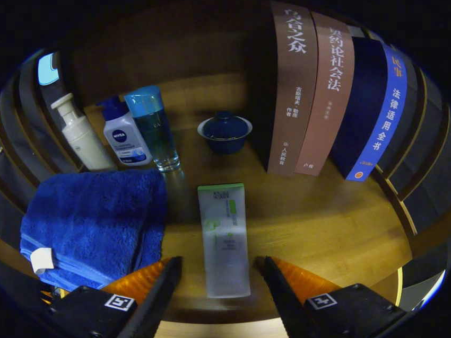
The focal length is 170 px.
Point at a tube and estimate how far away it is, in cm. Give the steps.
Position in the image: (224, 240)
Endpoints: (202, 242), (246, 240)
Span in the image = √((246 − 202)² + (242 − 240)²) = 44 px
Actual span ≈ 4.4 cm
Distance = focal length × actual span ÷ span in the image = 170 × 4.4 ÷ 44 = 17.0 cm
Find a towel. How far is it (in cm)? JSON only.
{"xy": [96, 229], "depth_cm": 11.8}
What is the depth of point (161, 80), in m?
0.216
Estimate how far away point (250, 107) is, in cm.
27.5
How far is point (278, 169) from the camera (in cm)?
21.4
